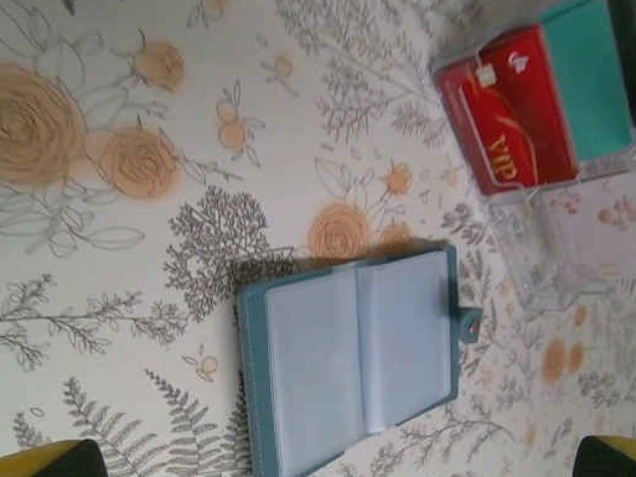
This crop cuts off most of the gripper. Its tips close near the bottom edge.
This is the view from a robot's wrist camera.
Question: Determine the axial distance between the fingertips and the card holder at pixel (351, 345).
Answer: Approx. 14.7 cm

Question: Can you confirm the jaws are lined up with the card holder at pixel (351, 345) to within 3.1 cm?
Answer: No

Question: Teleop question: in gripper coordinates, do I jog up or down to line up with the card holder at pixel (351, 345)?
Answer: Down

